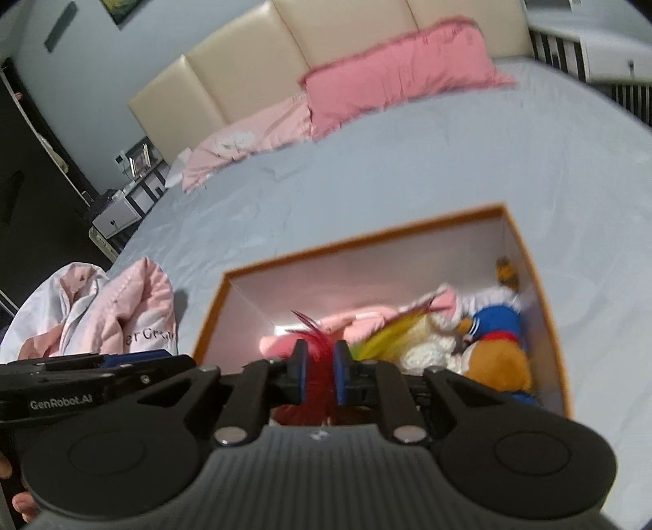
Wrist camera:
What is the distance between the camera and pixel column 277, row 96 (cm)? Pixel column 277, row 96 sits about 105.6 cm away.
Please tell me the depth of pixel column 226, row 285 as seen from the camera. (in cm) About 33.4 cm.
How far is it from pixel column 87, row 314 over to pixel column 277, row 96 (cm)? Around 104.1 cm.
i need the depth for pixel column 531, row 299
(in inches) Pixel column 531, row 299 sits about 7.1 in away.
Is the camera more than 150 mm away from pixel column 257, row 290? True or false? True.
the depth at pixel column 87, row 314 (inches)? 15.8 in, roughly.
